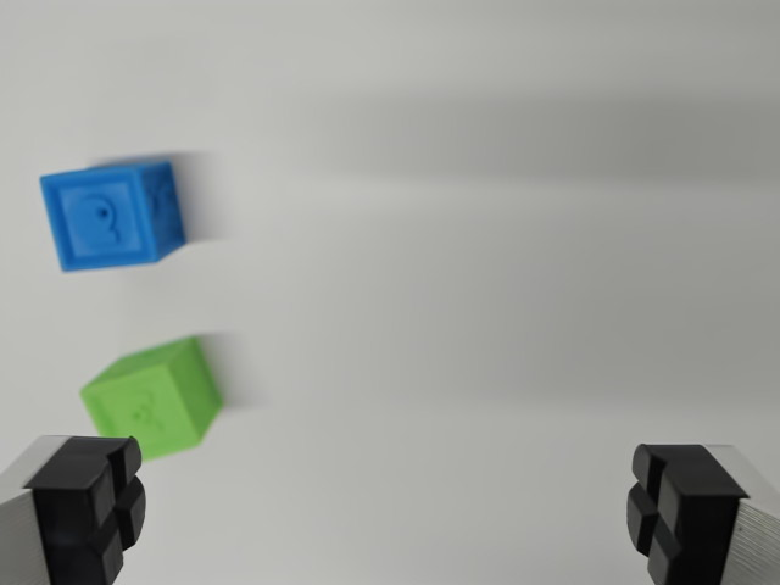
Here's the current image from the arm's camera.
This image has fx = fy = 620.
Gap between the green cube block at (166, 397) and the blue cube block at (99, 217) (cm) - 6.0 cm
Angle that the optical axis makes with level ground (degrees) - 75 degrees
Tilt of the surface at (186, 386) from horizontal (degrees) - 89 degrees
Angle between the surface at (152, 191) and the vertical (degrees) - 0 degrees
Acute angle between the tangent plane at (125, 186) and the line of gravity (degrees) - 85 degrees
